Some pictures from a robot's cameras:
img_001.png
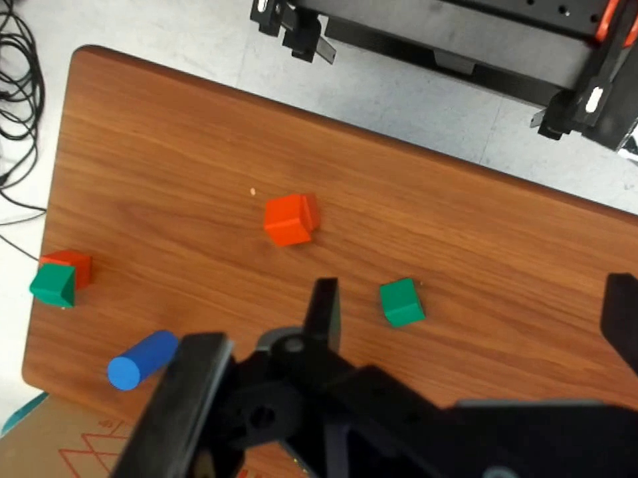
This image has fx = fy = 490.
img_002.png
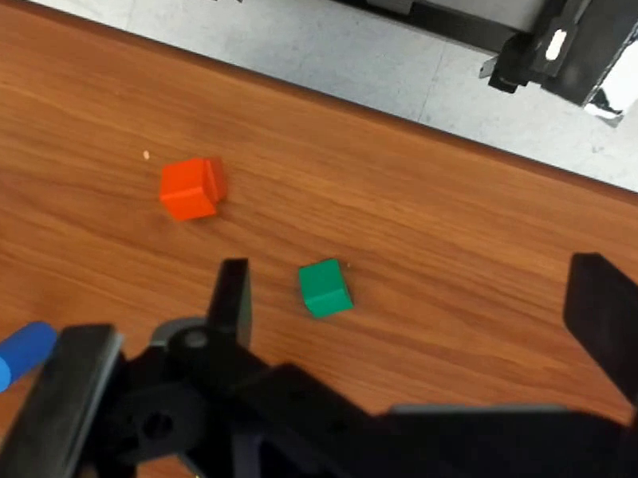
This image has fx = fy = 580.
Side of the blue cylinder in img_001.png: left.
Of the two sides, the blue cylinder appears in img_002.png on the left.
